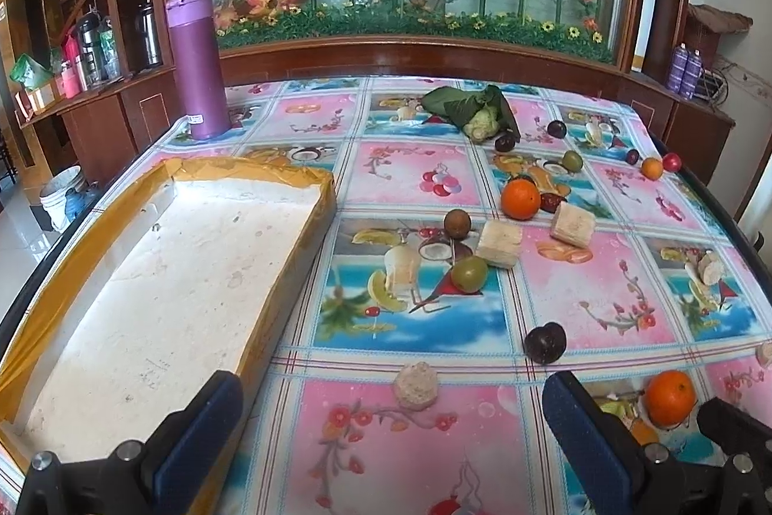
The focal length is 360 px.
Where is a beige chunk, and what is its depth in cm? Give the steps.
Pixel: (416, 385)
Edges: (394, 394), (438, 381)
Size in pixels = √((438 − 394)² + (394 − 381)²) = 46 px
Real size ≈ 2.4 cm
Depth = focal length × real size / size in pixels = 360 × 2.4 / 46 = 18.8 cm
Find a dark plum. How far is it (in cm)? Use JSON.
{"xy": [544, 343], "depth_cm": 19.6}
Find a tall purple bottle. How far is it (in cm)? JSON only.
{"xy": [198, 62], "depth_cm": 37.2}
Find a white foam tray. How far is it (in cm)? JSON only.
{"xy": [302, 240], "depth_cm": 22.6}
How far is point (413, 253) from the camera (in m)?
0.273
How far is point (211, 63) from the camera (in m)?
0.386
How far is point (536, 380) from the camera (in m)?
0.198
